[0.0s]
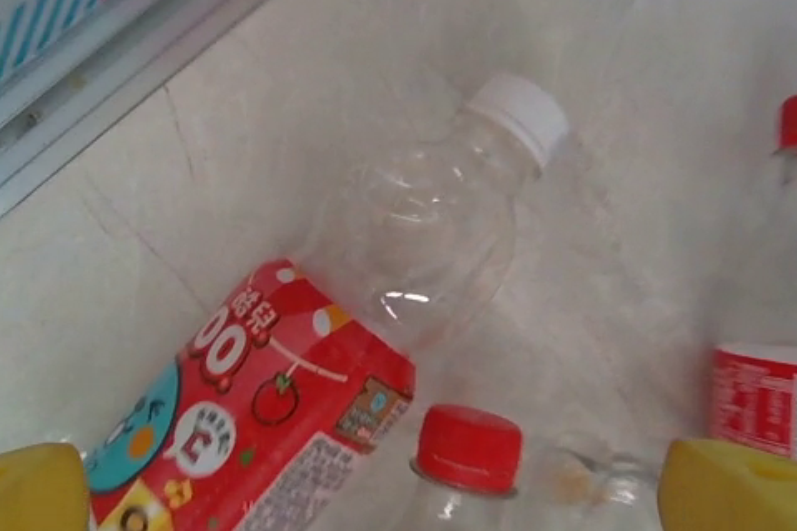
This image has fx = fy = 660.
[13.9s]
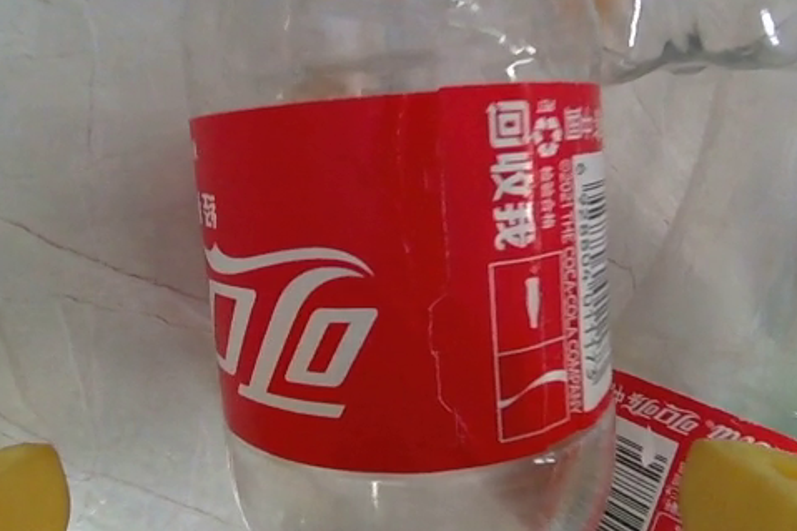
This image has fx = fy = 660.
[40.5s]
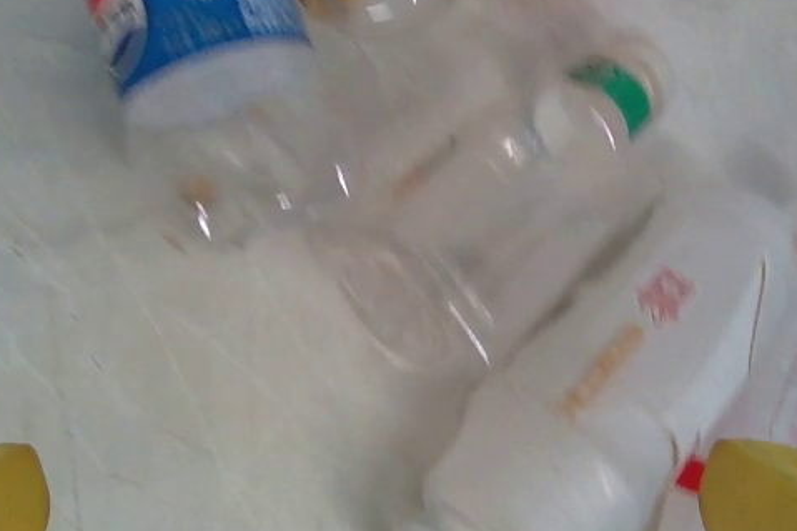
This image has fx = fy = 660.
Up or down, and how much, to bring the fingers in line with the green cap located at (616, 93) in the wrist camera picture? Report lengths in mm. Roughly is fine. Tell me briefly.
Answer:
Moving 12 mm up aligns it.
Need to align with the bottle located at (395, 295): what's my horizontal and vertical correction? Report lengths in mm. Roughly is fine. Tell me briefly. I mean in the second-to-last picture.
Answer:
Go 3 mm to the right and 32 mm up.
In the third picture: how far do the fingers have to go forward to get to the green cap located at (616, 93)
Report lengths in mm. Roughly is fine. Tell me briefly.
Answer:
The green cap located at (616, 93): 169 mm.
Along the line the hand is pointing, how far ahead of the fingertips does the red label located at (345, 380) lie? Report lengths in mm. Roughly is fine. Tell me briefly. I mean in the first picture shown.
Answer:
Something like 63 mm.
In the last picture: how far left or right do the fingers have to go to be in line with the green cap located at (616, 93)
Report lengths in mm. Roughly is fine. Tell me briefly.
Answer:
Around 92 mm to the right.
